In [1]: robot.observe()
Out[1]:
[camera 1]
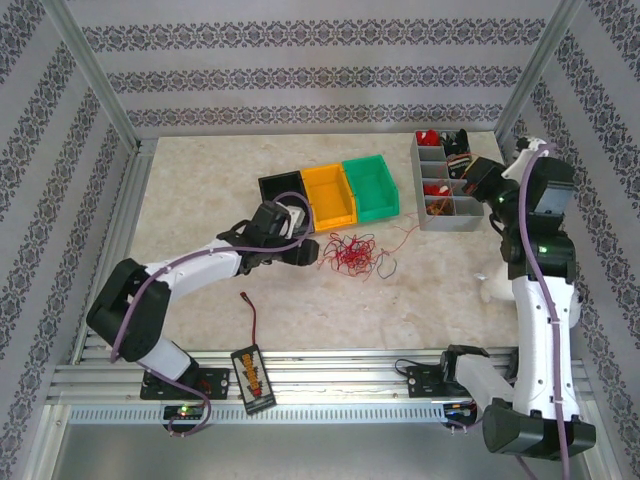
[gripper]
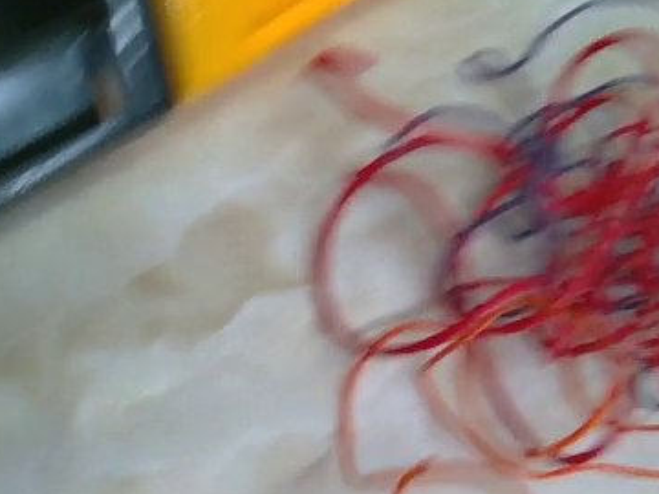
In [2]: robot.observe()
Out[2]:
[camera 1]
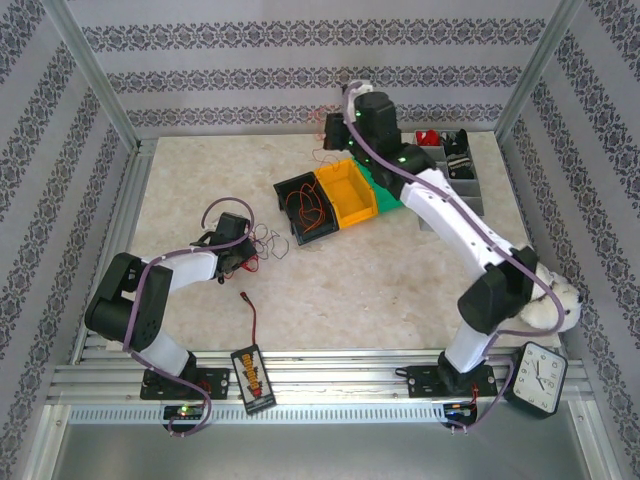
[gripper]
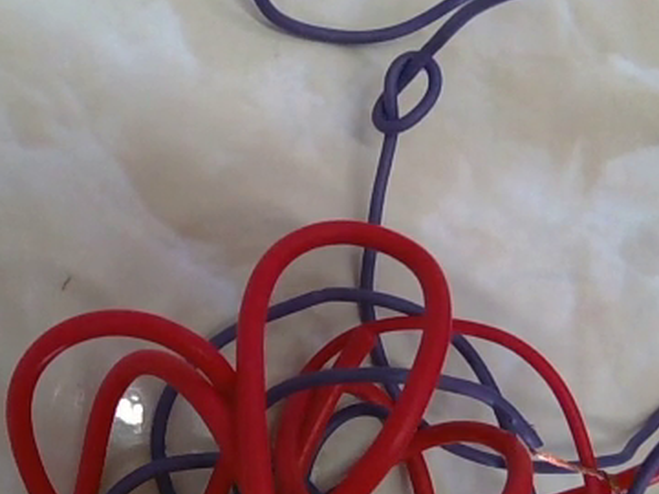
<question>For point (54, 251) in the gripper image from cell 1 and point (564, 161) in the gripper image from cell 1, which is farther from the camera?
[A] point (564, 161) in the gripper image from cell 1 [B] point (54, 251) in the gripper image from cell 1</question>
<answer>A</answer>
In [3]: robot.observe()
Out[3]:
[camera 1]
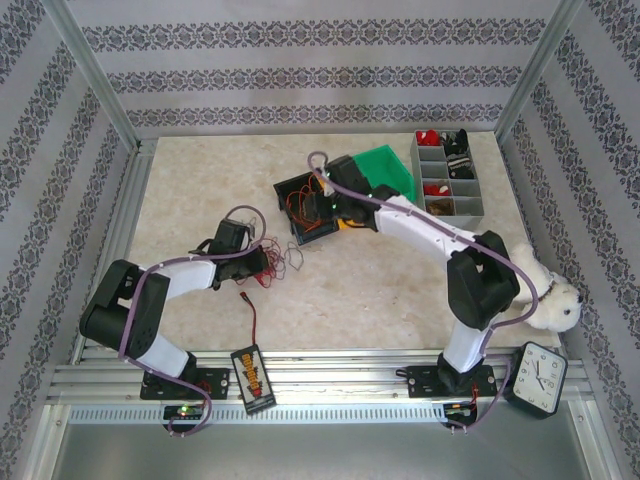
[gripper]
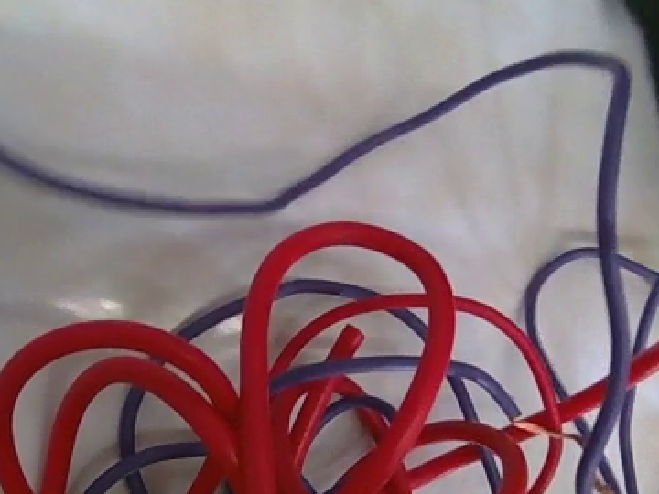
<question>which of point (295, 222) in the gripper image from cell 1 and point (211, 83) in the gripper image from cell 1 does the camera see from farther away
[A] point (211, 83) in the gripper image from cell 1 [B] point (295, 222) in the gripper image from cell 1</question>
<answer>B</answer>
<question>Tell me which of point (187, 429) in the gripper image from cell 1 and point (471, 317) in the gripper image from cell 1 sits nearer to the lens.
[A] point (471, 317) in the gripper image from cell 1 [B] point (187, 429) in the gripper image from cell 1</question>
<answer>B</answer>
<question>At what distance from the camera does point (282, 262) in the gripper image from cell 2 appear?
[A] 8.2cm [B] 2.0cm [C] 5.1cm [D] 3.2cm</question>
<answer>A</answer>
